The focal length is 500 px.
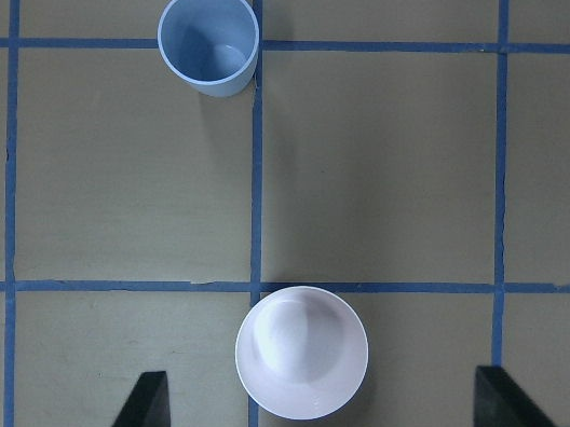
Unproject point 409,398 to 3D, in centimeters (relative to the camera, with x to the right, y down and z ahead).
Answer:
(12.3, 18.3, 50.1)

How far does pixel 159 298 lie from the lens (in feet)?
1.623

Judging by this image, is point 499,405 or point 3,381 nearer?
point 499,405

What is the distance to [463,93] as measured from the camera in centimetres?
49.7

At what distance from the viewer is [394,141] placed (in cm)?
49.6

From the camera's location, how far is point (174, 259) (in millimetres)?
494

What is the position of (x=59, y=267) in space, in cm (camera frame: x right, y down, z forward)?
(-22.2, 5.4, 49.2)

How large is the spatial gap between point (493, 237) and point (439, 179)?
79 mm

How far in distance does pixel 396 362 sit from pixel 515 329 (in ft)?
0.402

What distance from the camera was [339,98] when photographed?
1.622 feet

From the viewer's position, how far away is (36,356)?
493mm

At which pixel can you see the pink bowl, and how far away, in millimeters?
[301,352], 496 millimeters

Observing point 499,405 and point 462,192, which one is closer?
point 499,405

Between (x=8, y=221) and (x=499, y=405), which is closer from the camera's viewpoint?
(x=499, y=405)

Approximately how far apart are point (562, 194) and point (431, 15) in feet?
0.725

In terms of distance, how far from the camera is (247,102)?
1.618 feet

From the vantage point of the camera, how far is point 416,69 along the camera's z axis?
1.625ft

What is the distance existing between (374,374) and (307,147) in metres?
0.235
